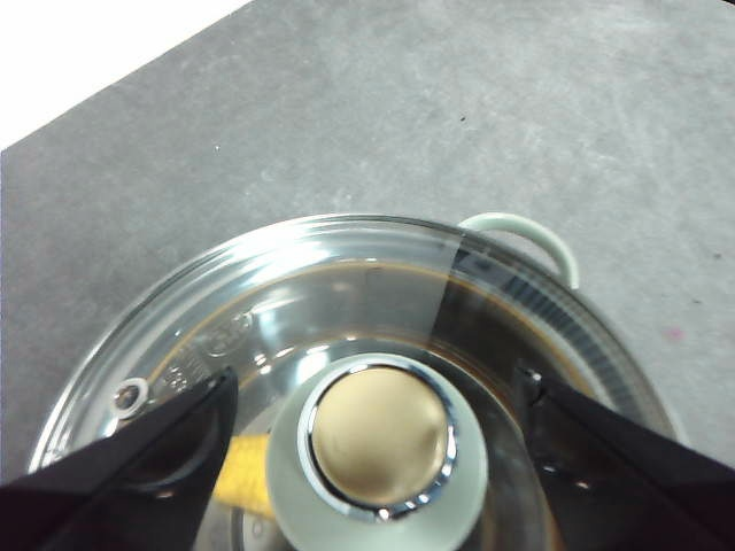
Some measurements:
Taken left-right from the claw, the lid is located 15 mm left.
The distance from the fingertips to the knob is 24 mm.
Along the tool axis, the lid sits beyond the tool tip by 130 mm.
